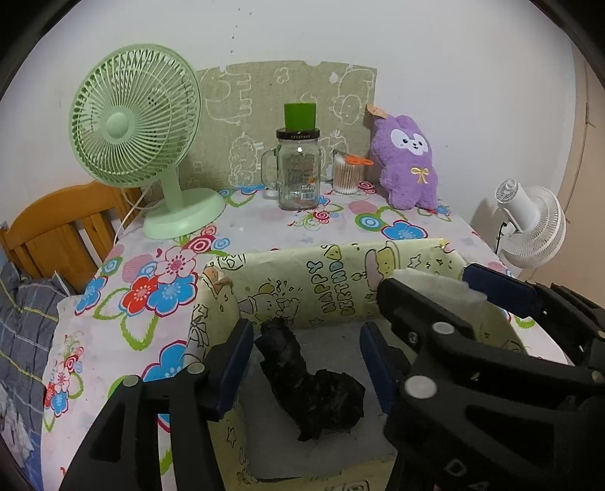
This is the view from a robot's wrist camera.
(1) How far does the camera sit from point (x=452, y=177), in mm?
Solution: 545 millimetres.
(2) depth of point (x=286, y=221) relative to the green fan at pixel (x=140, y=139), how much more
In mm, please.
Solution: 174 millimetres.
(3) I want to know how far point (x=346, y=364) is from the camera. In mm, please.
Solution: 188 millimetres.
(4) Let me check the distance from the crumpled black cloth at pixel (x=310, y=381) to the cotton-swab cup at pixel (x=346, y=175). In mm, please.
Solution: 399 millimetres.
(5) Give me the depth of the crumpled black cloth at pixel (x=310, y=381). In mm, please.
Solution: 139 millimetres.
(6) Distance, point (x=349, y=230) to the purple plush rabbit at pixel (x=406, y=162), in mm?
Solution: 192 millimetres.
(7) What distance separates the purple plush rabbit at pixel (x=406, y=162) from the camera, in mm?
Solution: 388 millimetres.
